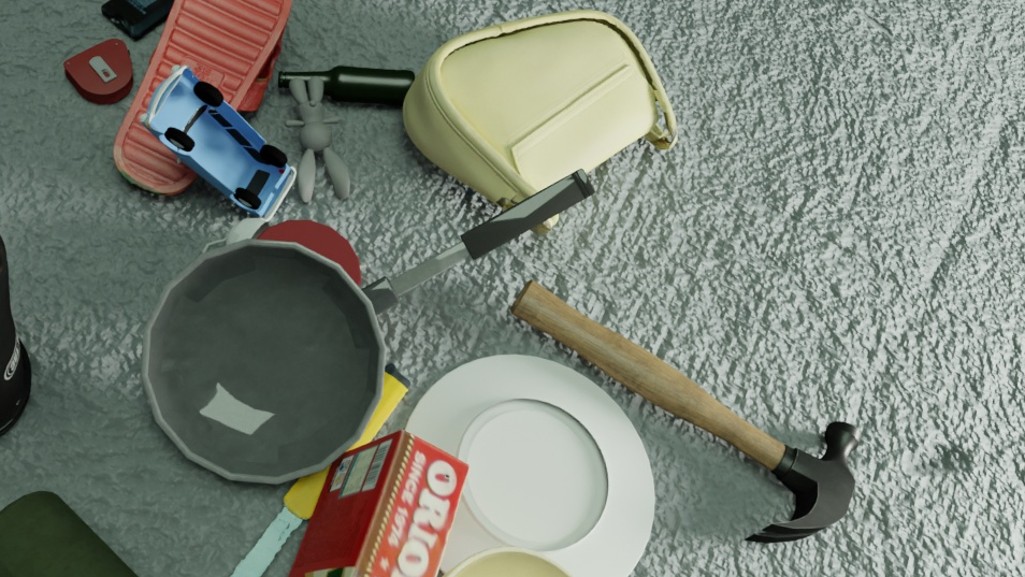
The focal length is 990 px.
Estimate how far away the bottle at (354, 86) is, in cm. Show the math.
Endpoints: (277, 80), (409, 89)
Physical span: about 12.0 cm
Apparent span = sqrt((409 - 277)^2 + (89 - 80)^2) = 132 px
Distance from the camera = focal length * physical span / apparent span = 990 * 12.0 / 132 = 90.0 cm
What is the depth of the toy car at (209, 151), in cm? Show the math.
Endpoints: (155, 90), (287, 194)
Physical span: about 13.4 cm
Apparent span = sqrt((287 - 155)^2 + (194 - 90)^2) = 168 px
Distance from the camera = focal length * physical span / apparent span = 990 * 13.4 / 168 = 79.0 cm
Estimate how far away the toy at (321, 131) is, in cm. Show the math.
Endpoints: (318, 75), (338, 197)
Physical span: about 10.8 cm
Apparent span = sqrt((338 - 318)^2 + (197 - 75)^2) = 124 px
Distance from the camera = focal length * physical span / apparent span = 990 * 10.8 / 124 = 86.2 cm
